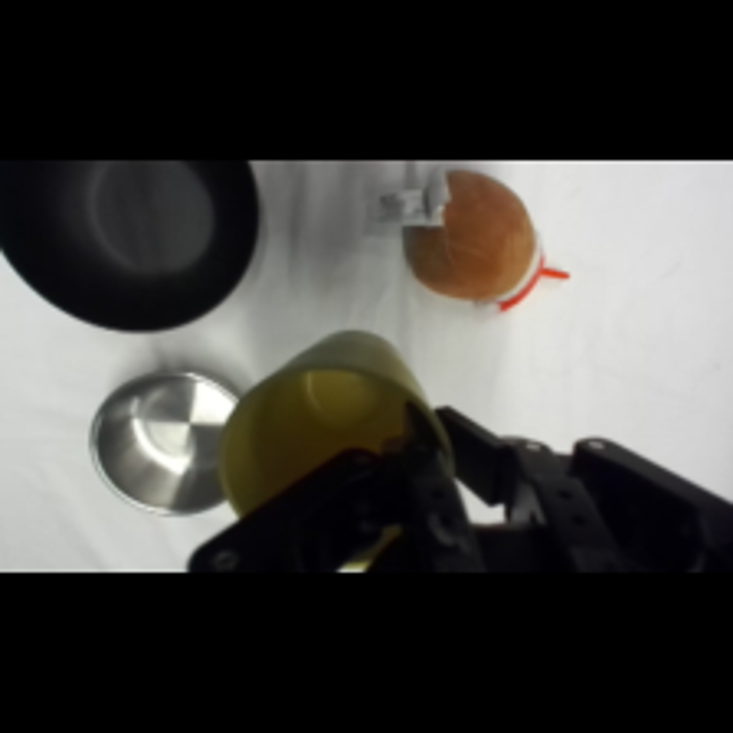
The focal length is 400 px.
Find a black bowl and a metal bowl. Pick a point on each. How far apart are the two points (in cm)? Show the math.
Black bowl: pixel (119, 247), depth: about 32.9 cm
Metal bowl: pixel (155, 440), depth: about 37.9 cm
Gap across the image: about 17.0 cm
Depth gap = 37.9 - 32.9 = 5.0 cm
Distance = sqrt(gap across the image^2 + depth gap^2) = sqrt(17.0^2 + 5.0^2) = 17.7 cm
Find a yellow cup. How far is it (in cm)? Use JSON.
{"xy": [351, 391], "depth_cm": 21.2}
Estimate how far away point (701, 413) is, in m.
0.476
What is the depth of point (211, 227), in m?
0.335
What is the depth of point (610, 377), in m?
0.440
